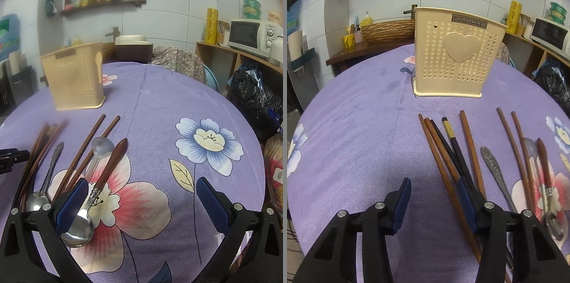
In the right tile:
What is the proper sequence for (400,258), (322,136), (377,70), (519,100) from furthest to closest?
1. (377,70)
2. (519,100)
3. (322,136)
4. (400,258)

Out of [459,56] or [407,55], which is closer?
[459,56]

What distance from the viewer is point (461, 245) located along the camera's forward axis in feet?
0.32

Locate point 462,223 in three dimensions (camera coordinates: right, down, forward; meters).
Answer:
(0.032, 0.080, 0.109)

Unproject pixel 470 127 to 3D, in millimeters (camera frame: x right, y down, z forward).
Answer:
(61, -21, 188)

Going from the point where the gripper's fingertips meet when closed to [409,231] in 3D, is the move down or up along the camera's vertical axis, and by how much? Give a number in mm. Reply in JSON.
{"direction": "down", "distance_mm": 44}

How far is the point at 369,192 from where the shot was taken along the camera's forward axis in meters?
0.12

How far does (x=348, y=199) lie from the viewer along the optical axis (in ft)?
0.38

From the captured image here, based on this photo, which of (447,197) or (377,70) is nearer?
(447,197)

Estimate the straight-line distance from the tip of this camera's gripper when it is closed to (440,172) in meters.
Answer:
0.02

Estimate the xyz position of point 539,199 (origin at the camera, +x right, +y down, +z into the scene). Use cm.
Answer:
(15.0, 7.8, 12.0)

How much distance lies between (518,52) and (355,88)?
1.34 m

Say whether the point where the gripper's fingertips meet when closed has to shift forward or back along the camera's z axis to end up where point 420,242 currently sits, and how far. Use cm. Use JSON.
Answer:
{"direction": "back", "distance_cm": 3.2}

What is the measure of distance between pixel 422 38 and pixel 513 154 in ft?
0.68

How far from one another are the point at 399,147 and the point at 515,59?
1.35 m

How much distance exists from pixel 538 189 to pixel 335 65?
1060mm

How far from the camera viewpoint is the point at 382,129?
0.573ft

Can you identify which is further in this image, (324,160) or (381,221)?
(324,160)

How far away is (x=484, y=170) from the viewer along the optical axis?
147mm

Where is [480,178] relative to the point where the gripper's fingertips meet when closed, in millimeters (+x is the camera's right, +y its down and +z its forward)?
(51, 2, 8)

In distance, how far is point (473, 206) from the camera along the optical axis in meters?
0.07

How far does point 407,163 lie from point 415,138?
3.7 centimetres

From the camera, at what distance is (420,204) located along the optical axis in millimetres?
121

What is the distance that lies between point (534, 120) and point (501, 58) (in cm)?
71.7

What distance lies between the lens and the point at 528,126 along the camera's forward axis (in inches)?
8.11

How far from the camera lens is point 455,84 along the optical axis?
0.22 m

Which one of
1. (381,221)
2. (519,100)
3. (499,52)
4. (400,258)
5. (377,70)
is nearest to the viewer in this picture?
(381,221)
